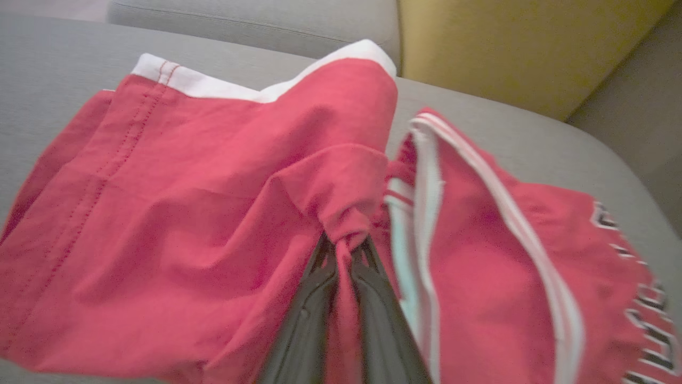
Input: Camera-to-point (568, 244) range?
Output: Around 150 mm.
Input: For the log: distance between point (472, 301) and point (568, 244)?
Output: Around 73 mm.
Input: How far back from the lens is point (565, 87)?
Output: Around 414 mm.
Input: Is point (395, 133) further away from the camera than point (472, 301)? Yes or no?
Output: Yes.
Input: Which sits in front relative to the camera, point (230, 73) or point (513, 367)?
Output: Point (513, 367).
